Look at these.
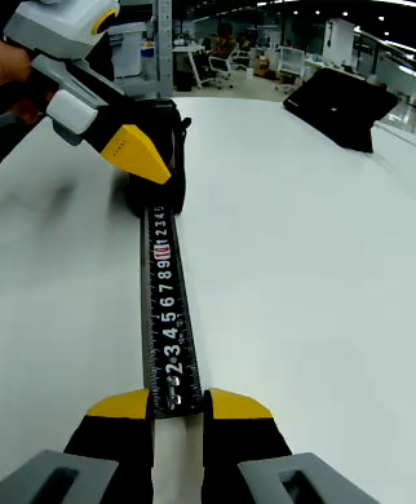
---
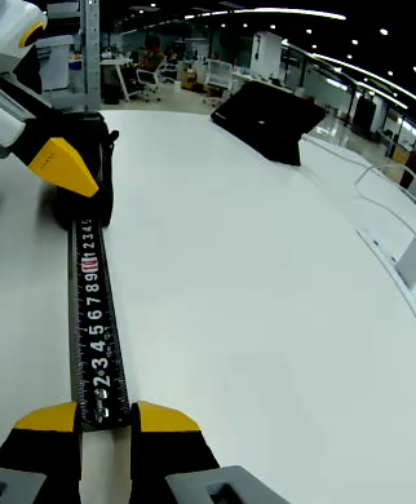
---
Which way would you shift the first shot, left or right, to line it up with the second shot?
left
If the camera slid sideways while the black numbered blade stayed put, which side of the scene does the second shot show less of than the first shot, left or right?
left
